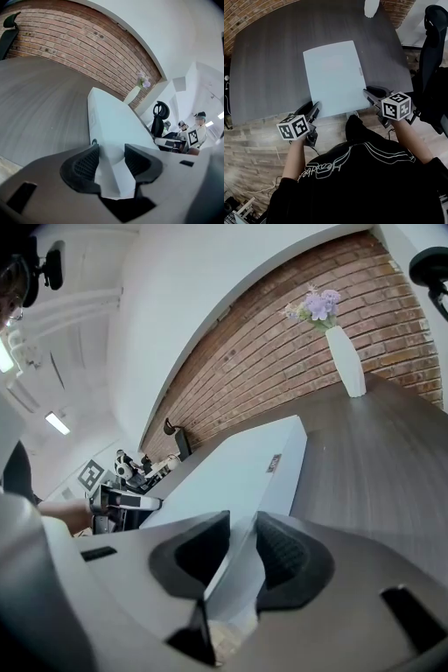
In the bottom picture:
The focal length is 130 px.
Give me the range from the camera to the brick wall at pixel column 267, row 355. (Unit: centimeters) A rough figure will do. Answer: Close to 64 centimeters.
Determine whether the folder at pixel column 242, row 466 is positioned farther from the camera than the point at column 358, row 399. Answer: No.
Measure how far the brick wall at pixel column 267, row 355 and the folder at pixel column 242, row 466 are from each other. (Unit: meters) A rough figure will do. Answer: Roughly 0.75 meters in a straight line.
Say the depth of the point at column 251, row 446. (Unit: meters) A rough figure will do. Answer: About 0.23 meters.
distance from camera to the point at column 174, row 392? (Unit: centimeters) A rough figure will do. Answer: About 134 centimeters.
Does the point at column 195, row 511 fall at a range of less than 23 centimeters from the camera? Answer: Yes.
